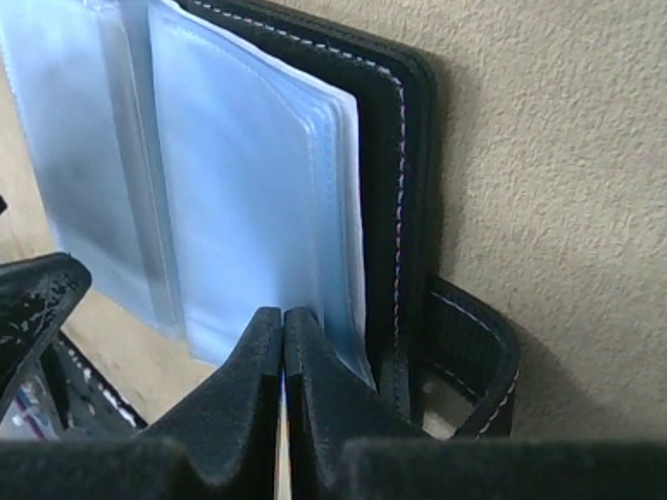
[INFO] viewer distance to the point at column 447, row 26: 9.5 centimeters
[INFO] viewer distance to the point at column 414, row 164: 10.1 centimeters
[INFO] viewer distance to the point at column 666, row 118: 7.9 centimeters
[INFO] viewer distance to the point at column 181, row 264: 16.9 centimeters
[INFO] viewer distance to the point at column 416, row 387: 13.0 centimeters
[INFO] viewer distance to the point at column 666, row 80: 7.7 centimeters
